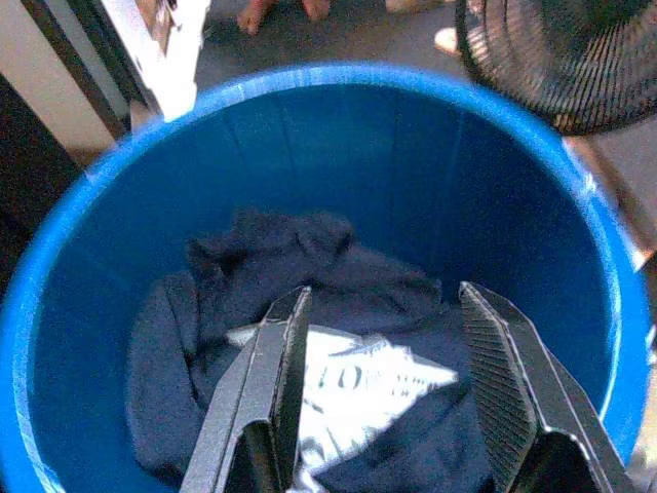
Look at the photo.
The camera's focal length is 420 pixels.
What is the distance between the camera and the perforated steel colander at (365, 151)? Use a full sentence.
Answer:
I don't see any perforated steel colander in this image.
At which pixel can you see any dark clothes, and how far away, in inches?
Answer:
(307, 276), 14.1 inches
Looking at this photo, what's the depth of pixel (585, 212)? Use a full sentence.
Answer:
The distance from the camera to pixel (585, 212) is 8.1 inches.
